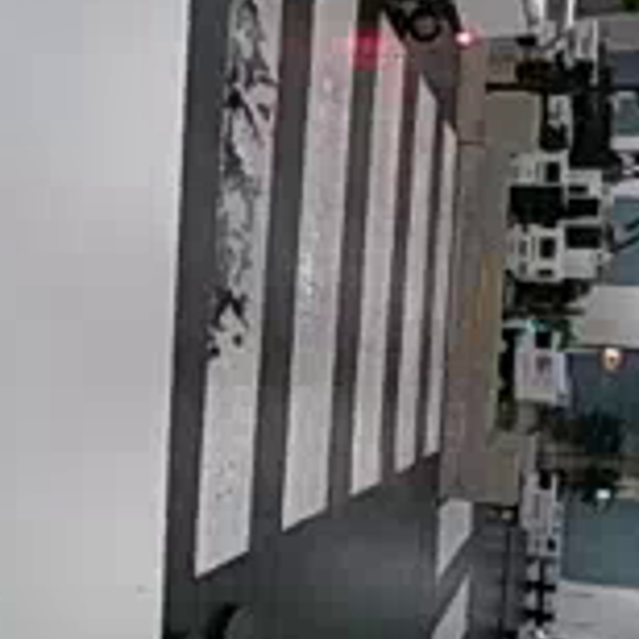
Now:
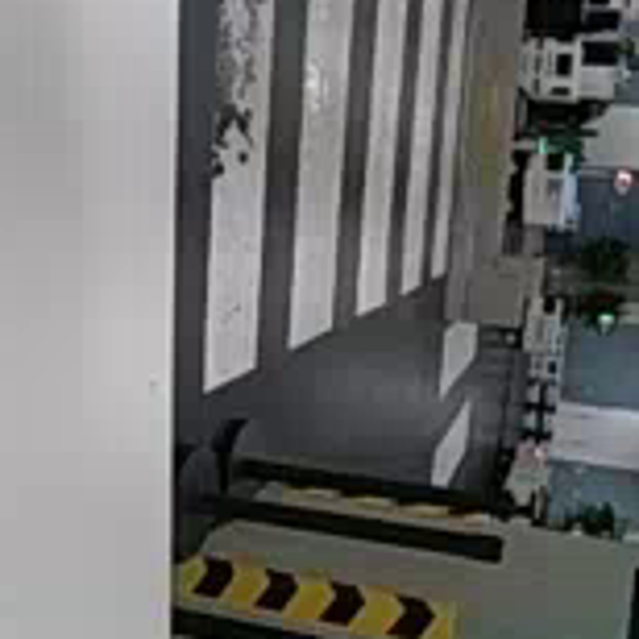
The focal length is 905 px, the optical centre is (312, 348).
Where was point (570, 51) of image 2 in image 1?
[553, 236]
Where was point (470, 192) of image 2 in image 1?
[462, 370]
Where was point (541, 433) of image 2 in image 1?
[542, 614]
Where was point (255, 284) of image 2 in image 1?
[248, 464]
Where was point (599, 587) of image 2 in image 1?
out of view
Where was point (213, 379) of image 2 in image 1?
[205, 563]
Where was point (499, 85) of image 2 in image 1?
[487, 267]
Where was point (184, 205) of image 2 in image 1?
[179, 386]
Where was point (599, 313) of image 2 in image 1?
[595, 488]
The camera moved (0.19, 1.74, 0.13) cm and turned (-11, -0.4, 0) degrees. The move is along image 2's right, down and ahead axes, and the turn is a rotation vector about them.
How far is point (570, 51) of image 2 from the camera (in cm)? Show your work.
Same point in image 1: (553, 236)
Lens distortion: small
Without the rotation = (553, 236) rotated by (11, 0.4, 0) degrees = (571, 53)
Disparity in y = 53 - 51 = 2 px, too small to triangulate
Estimated depth ≈ 851.1 cm
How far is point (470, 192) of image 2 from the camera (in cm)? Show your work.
Same point in image 1: (462, 370)
Lens distortion: small
Without the rotation = (462, 370) rotated by (11, 0.4, 0) degrees = (471, 195)
Disparity in y = 195 - 192 = 3 px, too small to triangulate
Estimated depth ≈ 686.7 cm
